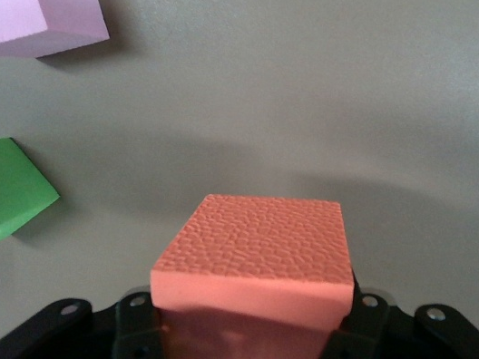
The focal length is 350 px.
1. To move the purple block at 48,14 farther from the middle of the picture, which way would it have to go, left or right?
left
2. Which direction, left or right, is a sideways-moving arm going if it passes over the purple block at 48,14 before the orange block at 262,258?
right
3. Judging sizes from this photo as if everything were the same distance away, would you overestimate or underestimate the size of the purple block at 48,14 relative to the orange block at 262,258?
underestimate
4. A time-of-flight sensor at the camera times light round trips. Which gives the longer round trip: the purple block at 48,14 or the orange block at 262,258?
the purple block
